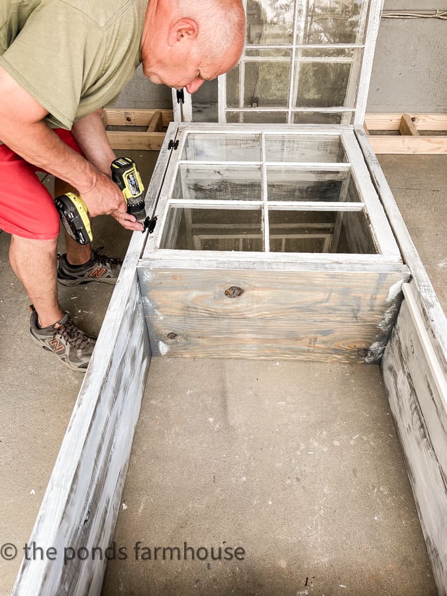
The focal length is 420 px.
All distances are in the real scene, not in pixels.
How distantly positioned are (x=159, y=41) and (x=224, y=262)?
599mm

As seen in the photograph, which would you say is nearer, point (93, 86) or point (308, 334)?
point (93, 86)

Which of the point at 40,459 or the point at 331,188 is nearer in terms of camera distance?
the point at 40,459

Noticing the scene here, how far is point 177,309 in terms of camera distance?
136 centimetres

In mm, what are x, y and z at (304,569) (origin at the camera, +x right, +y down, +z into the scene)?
(200, 672, 1047)

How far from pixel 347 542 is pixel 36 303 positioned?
4.01ft

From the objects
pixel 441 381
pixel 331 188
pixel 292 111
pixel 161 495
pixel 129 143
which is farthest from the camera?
pixel 129 143

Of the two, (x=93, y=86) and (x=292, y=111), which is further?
(x=292, y=111)

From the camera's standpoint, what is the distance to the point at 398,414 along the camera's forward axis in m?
1.29

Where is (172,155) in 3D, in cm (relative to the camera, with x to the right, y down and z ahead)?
(-22, -60, 178)

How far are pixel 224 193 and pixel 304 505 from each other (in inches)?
46.7

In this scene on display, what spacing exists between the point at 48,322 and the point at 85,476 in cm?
80

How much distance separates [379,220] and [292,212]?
300 millimetres

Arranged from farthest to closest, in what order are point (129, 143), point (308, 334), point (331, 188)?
point (129, 143)
point (331, 188)
point (308, 334)

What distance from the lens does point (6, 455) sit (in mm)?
1285

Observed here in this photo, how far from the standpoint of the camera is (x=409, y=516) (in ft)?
3.71

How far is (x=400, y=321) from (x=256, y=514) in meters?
0.70

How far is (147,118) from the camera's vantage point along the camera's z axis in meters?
3.08

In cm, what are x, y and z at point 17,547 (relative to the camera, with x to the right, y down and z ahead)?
(-54, 65, 110)

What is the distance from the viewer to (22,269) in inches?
54.4

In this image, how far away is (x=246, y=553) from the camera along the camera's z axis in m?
1.07

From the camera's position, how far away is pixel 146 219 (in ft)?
4.63

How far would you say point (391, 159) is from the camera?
8.94ft
